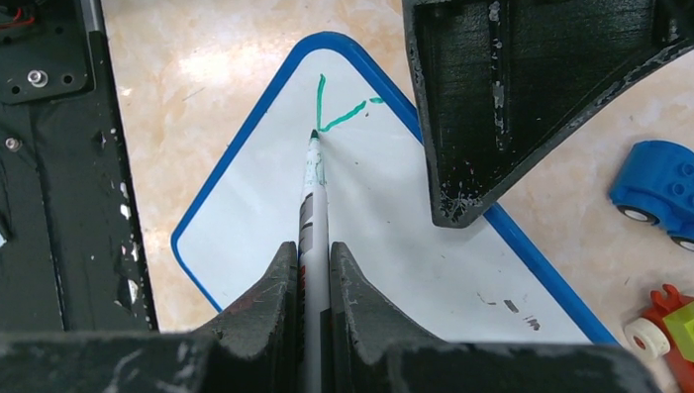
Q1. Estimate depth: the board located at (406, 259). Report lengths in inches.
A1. 7 in

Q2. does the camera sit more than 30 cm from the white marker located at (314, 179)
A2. No

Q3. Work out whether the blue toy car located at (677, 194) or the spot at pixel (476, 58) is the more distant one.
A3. The blue toy car located at (677, 194)

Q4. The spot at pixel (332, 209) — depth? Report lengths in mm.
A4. 194 mm

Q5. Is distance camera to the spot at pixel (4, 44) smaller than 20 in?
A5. Yes

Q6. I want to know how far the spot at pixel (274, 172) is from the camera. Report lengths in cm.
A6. 21 cm

